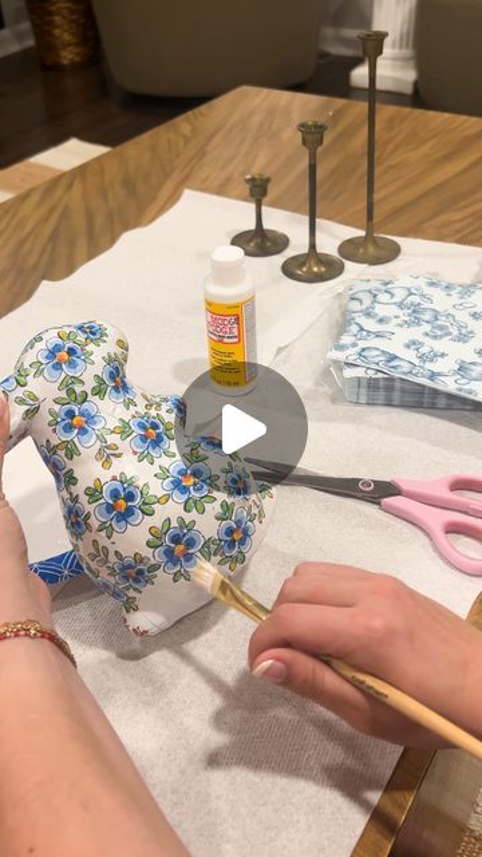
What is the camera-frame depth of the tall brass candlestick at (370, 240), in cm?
99.4
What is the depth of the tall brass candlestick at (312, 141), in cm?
97.5
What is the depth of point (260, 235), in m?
1.03
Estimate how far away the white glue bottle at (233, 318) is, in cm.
74.0
